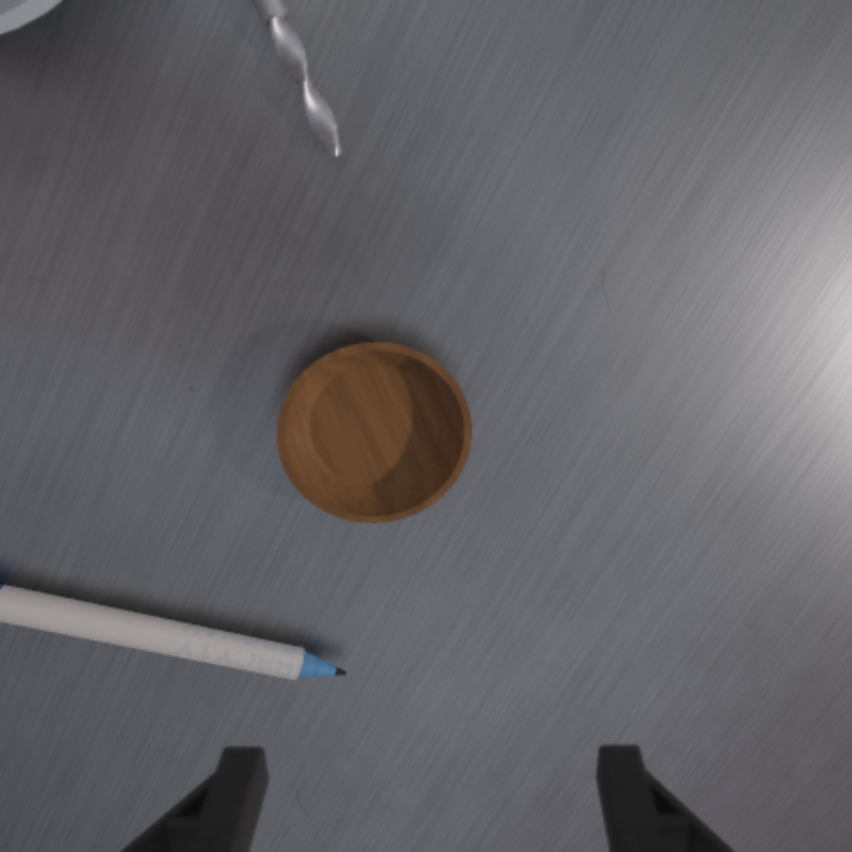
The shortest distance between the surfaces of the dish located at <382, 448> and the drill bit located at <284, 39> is 0.051 m.
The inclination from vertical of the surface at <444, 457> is 40 degrees.
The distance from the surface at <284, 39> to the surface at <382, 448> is 0.118 m.
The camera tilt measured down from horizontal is 68 degrees.
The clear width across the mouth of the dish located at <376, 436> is 0.055 m.
